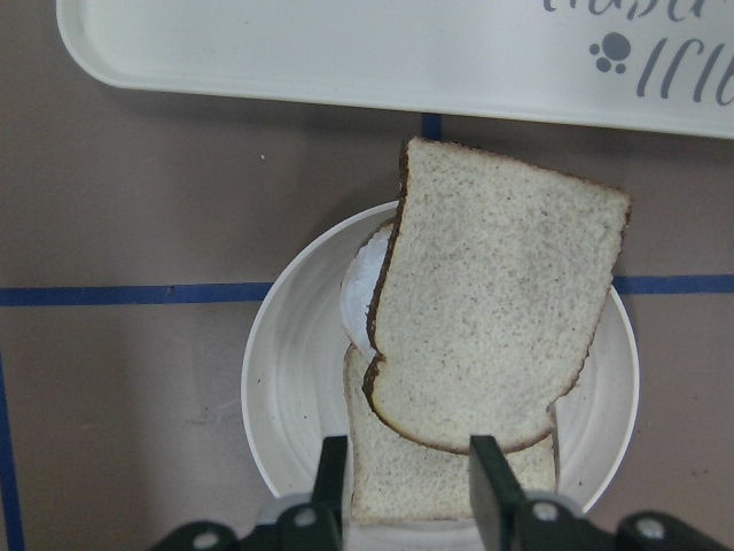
How far are the surface at x=629, y=113 and the surface at x=328, y=507 from each other (inches)? 9.7 inches
Farther one, the surface at x=265, y=168 or the surface at x=328, y=507? the surface at x=265, y=168
Camera-to-surface at x=629, y=113 range (inches)? 10.6 inches
For this photo, is the surface at x=524, y=265 or the surface at x=148, y=287 closer to the camera? the surface at x=524, y=265
Straight-line distance, the surface at x=524, y=265 to the surface at x=487, y=248 (inches)? 0.7 inches
Need depth of the surface at x=487, y=248 from the camera. (Unit: inches) 9.2 inches
Quick check: how far is the surface at x=148, y=287 from the surface at x=420, y=336 (inches)? 5.9 inches
